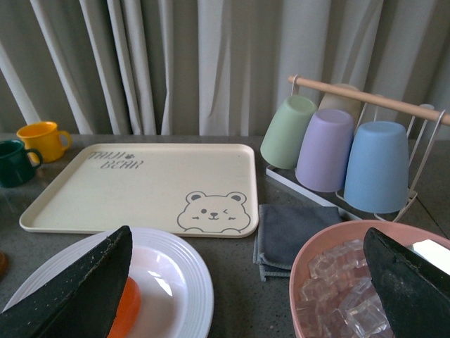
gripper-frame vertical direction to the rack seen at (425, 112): down
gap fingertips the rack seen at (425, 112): 37.6 cm
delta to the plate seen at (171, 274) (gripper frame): 7.4 cm to the left, 20.9 cm down, 15.7 cm forward
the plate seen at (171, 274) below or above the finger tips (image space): below
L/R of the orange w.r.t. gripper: left
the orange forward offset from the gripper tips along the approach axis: 10.2 cm
